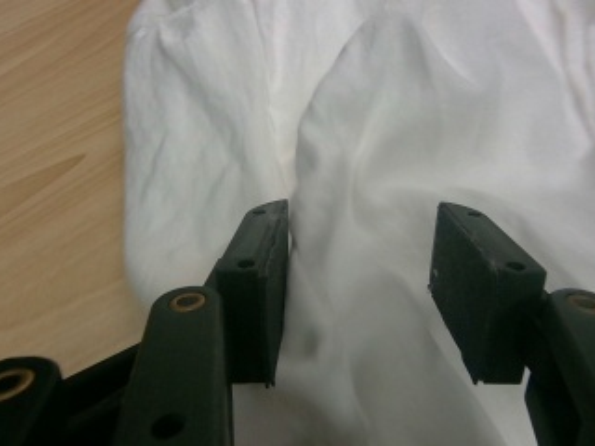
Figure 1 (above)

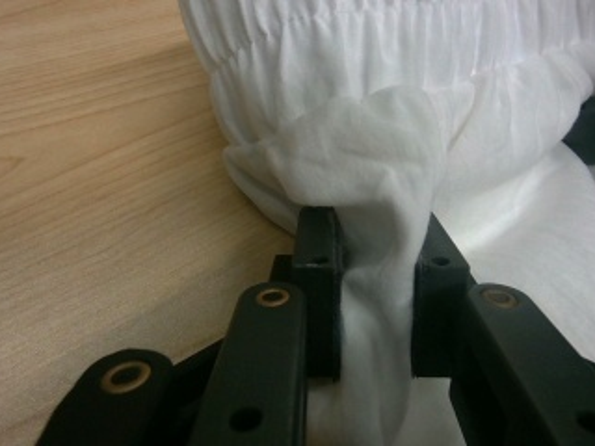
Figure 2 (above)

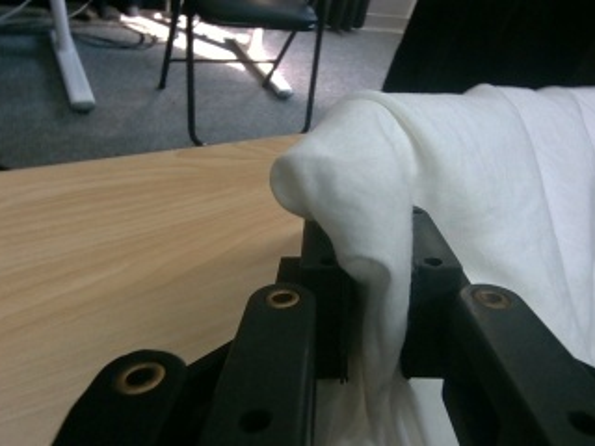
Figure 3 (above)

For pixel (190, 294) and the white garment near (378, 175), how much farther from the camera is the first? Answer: 18.9 cm
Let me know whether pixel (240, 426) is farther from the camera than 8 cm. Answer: no
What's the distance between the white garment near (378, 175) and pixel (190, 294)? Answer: 21.6 cm
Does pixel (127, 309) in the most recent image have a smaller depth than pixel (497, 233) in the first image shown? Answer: no
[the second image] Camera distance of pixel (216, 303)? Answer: 10.1 cm
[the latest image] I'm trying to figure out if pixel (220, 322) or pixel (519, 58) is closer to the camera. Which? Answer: pixel (220, 322)
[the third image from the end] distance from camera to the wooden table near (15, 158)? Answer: 18.6 cm
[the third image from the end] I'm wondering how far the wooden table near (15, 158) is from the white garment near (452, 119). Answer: 18.4 cm
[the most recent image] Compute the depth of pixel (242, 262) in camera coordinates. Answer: 30.3 cm
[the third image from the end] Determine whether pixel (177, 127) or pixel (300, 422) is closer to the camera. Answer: pixel (300, 422)
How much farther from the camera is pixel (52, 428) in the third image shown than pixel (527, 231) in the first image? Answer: 9.9 cm
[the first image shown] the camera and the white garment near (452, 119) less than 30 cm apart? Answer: yes
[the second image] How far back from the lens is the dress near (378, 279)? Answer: 7.9 cm
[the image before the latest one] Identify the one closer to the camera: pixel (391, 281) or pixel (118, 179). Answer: pixel (391, 281)
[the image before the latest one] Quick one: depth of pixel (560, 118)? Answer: 11.2 cm
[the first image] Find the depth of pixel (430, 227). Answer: 11.1 cm
